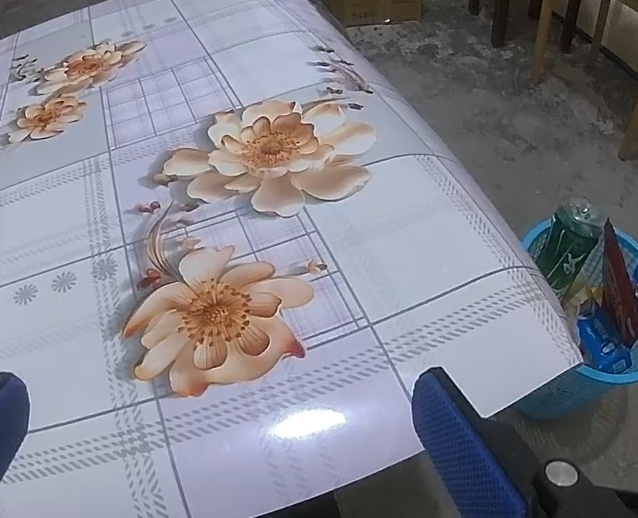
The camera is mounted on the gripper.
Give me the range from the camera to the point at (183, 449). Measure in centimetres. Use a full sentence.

From where the picture was taken, the point at (183, 449) is about 18 centimetres away.

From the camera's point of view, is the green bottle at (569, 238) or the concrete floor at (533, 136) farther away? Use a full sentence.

Between the concrete floor at (533, 136) and the green bottle at (569, 238), the object deeper in the scene is the concrete floor.

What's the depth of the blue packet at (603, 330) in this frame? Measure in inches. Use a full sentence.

The distance between the lens and the blue packet at (603, 330) is 21 inches.

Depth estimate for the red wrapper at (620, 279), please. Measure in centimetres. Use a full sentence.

Measured from the camera, the red wrapper at (620, 279) is 50 centimetres away.

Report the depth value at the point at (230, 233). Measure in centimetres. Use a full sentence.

The depth of the point at (230, 233) is 25 centimetres.

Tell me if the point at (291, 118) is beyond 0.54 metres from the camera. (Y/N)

N.

